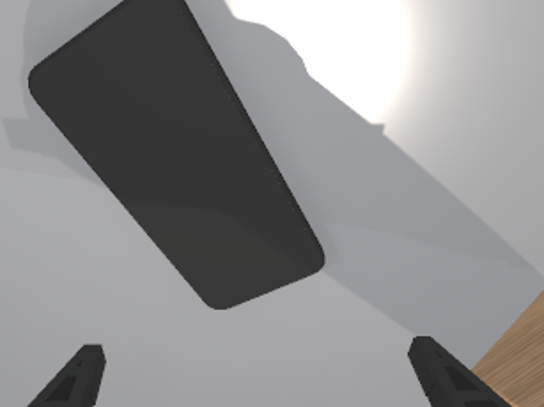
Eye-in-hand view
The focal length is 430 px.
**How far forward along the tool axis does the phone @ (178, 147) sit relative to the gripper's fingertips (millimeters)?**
94 mm more.

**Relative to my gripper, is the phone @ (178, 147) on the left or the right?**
Should be left.

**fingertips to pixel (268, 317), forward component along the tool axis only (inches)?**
Looks like 4.0 in.

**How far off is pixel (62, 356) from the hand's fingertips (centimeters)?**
20.5 cm in a straight line.

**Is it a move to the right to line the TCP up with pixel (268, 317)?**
Yes

